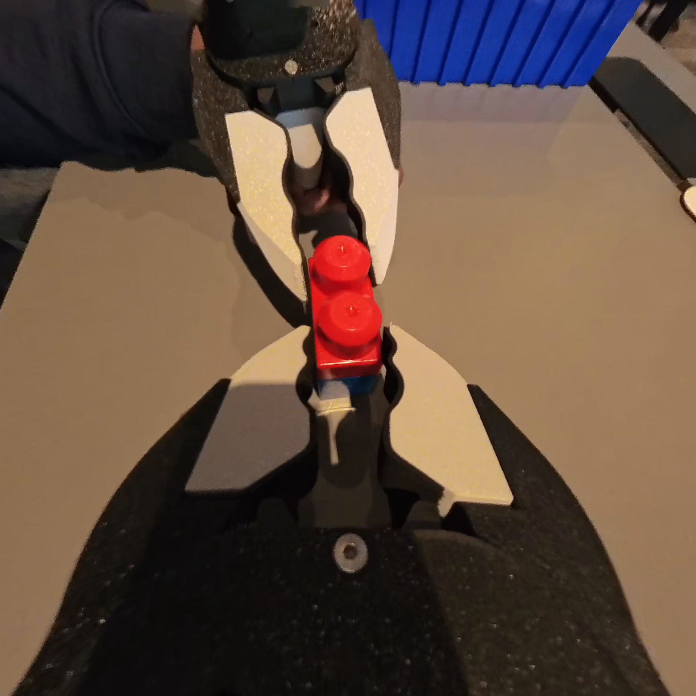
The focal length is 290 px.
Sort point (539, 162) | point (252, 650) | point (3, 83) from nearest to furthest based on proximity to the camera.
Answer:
1. point (252, 650)
2. point (3, 83)
3. point (539, 162)

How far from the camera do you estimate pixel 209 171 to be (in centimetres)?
26.3

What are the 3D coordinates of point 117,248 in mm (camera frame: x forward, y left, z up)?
(220, 174, 75)

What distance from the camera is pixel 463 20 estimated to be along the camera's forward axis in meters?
0.303

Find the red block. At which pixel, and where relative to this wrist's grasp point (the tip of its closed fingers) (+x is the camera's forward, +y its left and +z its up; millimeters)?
(348, 324), offset (-27, 0, 2)

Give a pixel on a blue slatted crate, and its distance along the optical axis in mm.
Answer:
(489, 41), 322 mm

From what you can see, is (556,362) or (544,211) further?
(544,211)

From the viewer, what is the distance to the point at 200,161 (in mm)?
268

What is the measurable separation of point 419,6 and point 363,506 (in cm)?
45.1

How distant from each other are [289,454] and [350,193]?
0.124 meters

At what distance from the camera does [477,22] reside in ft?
1.007

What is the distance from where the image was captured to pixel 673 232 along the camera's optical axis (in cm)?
26.7

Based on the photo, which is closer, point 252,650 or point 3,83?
point 252,650

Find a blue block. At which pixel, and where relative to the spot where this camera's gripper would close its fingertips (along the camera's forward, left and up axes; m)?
[361,384], offset (0.014, -0.007, -0.028)

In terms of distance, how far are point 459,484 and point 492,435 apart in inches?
0.76

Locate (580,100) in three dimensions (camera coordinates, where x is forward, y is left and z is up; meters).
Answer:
(0.356, -0.284, 0.301)

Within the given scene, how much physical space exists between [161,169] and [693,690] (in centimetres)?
46.9

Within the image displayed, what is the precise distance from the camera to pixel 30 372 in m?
0.176

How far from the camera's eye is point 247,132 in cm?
13.9

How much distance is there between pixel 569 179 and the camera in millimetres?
291
